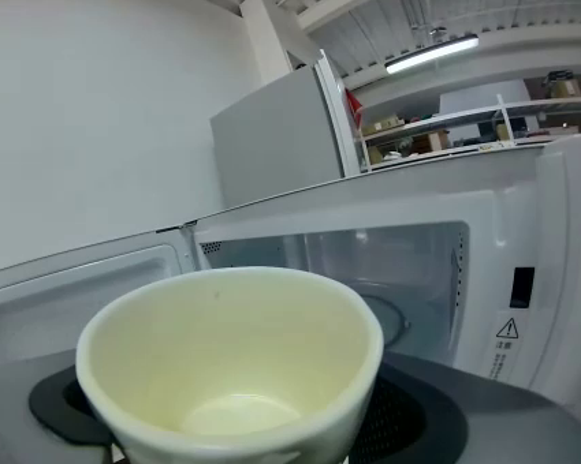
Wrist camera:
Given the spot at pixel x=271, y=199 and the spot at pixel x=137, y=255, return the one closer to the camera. The spot at pixel x=271, y=199.
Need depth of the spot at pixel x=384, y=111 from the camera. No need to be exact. 305 cm.
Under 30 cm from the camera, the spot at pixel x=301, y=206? Yes.
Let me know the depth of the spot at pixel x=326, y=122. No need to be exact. 62 cm.
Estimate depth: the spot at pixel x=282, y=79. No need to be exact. 64 cm.
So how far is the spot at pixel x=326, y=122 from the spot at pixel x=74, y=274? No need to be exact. 70 cm.
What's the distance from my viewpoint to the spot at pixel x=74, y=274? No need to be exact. 14 cm.
